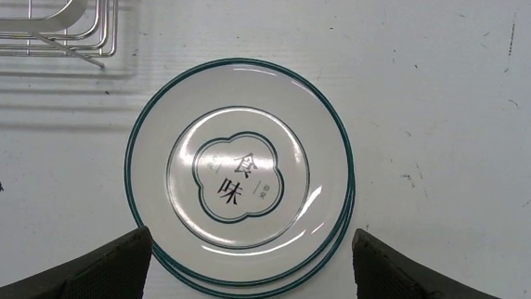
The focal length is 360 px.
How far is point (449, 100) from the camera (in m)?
0.312
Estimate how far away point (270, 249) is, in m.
0.302
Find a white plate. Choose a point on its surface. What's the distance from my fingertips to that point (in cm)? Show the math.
Where the fingertips would meet: at (250, 237), depth ~ 14.9 cm
White plate: at (239, 175), depth ~ 30.5 cm
Forward = object depth - fingertip depth = 30.5 - 14.9 = 15.6 cm
Right of the fingertips ~ -1.5 cm
Down from the fingertips ~ -3.5 cm
Total distance = sqrt(forward**2 + right**2 + down**2) = sqrt(15.6**2 + (-1.5)**2 + (-3.5)**2) = 16.1 cm
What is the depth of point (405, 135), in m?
0.311
